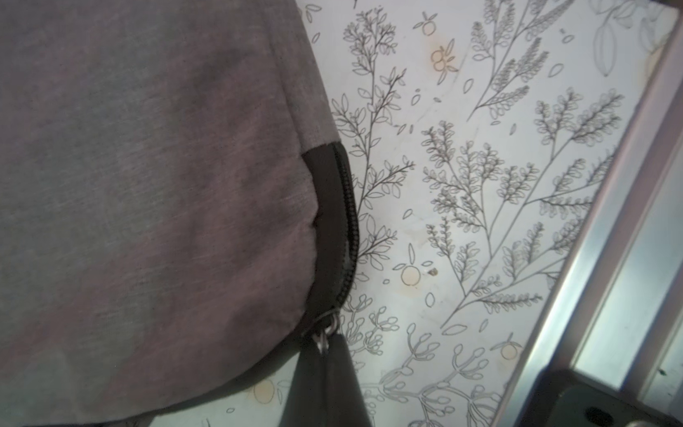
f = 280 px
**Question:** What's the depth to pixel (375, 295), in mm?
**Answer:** 138 mm

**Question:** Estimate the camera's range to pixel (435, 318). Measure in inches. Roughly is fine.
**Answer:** 5 in

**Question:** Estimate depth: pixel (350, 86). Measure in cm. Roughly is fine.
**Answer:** 13 cm

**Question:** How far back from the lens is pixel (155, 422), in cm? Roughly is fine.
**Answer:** 15 cm

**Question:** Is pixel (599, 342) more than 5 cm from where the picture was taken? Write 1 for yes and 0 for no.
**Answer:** 1

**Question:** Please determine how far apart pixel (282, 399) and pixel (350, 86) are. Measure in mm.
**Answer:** 152 mm

